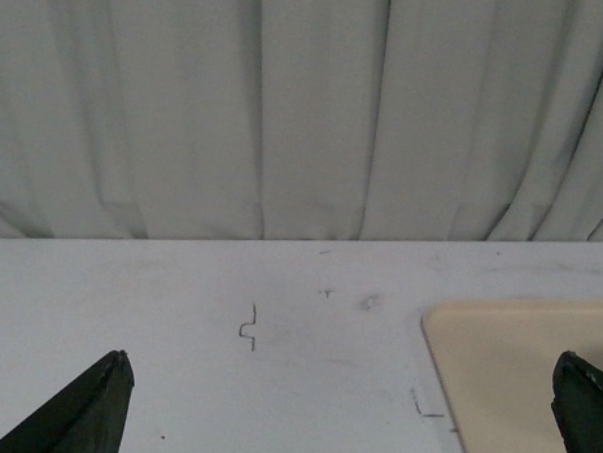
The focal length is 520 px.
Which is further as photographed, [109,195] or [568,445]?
[109,195]

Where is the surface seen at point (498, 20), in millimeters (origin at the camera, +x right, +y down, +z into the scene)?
(181, -190, 487)

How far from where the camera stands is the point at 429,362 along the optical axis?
1.495 feet

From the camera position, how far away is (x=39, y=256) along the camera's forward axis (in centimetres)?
59.9

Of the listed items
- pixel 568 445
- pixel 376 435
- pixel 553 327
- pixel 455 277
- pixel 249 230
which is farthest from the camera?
pixel 249 230

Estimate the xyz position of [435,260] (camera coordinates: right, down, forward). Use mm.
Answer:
(155, 40, 607)

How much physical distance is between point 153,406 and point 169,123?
0.275 m

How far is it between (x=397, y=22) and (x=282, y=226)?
9.97 inches

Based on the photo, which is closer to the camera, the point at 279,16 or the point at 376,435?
the point at 376,435

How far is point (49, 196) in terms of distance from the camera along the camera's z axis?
0.570m

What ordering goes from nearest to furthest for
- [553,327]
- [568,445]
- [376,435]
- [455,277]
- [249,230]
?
[568,445] < [376,435] < [553,327] < [455,277] < [249,230]

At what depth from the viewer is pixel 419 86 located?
0.509m

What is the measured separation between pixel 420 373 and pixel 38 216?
18.15 inches

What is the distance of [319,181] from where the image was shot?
0.571 metres

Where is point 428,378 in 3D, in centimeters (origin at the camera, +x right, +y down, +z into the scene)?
(10.8, 12.9, 43.8)

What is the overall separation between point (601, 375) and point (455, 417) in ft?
1.101

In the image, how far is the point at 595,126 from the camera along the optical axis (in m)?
0.545

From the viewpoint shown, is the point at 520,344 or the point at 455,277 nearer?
the point at 520,344

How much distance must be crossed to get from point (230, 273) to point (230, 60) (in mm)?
225

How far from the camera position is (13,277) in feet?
1.836

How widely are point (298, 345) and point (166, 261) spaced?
0.680 feet

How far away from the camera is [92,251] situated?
60.8 cm

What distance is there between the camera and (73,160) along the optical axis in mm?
541
